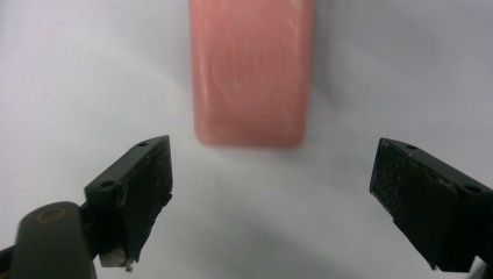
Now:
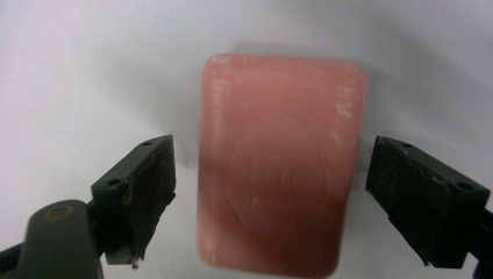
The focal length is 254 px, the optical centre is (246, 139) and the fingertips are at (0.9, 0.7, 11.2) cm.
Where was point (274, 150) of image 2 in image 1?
[246, 40]
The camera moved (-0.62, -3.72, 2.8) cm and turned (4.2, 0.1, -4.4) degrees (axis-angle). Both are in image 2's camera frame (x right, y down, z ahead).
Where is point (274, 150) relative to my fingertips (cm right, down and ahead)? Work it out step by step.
In image 1: (246, 40)
Lens distortion: small
With the camera's turn undone = (246, 40) rotated by (-4.2, -0.1, 4.4) degrees = (252, 61)
Disparity in y = 61 − 150 = -89 px
Pixels from centre = 61 − 139 = -78 px
Depth = (focal length × move down − pixels from centre × move ahead) / disparity = (254 × (-3.72) − (-78) × 2.8) / (-89) = (-944.88 − (-218.4)) / (-89) = -726.48 / (-89) = 8.2 cm
Right of the camera = (x − centre x) × depth / focal length = (274 − 246) × 8.2 / 254 = 0.9 cm
Down from the camera = (y − centre y) × depth / focal length = (150 − 139) × 8.2 / 254 = 0.4 cm
Offset = (right, down, depth) − fingertips = (0.9, 0.4, 8.2) − (0.9, 0.7, 11.2) = (0.0, -0.3, -3.0) cm
Between the fingers? maybe
